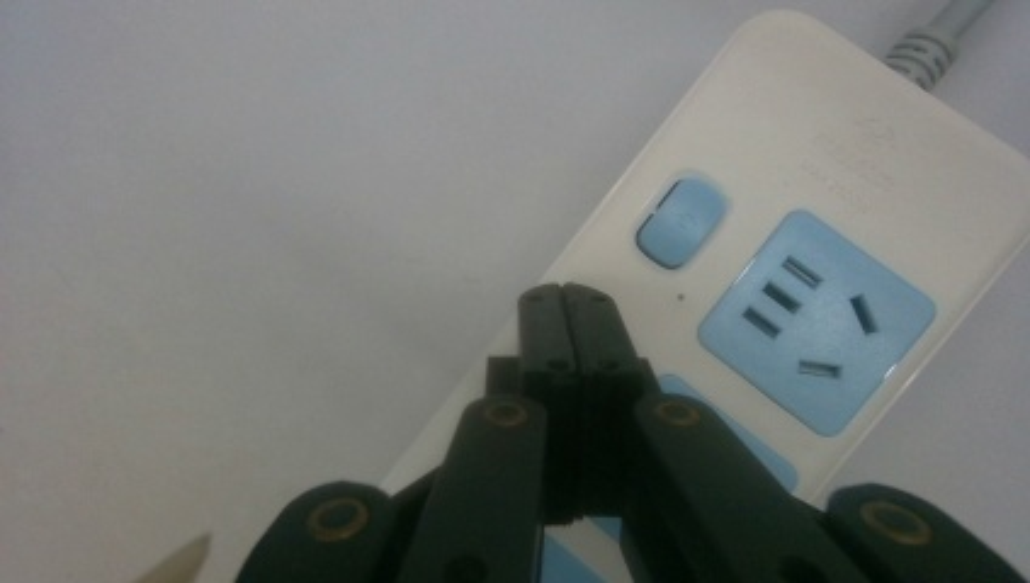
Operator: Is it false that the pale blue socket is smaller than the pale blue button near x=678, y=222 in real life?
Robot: yes
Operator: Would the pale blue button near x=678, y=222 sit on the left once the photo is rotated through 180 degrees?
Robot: yes
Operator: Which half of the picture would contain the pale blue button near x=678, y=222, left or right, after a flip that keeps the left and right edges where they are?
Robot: right
